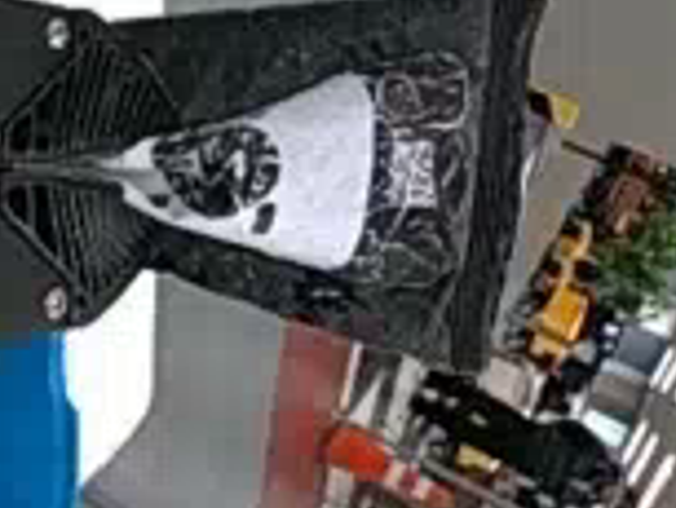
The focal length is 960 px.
[request] How much further away from here is the point at (611, 121) than the point at (143, 373)? I need it in feet. Digits only.
[reply] 5.3
[request] How much further away from here is the point at (656, 245) than the point at (642, 103)? I need it in feet. Digits only.
[reply] 20.6
[request] How much further away from here is the point at (572, 33) than the point at (68, 448)? I need it in feet. Digits only.
[reply] 5.8
[request] Kindly provide the distance between the point at (68, 448) and the point at (572, 37). I need it in feet. Digits only.
[reply] 6.8
[request] Please report the distance between the lens and the point at (572, 37). I need it in feet. Digits only.
[reply] 8.1
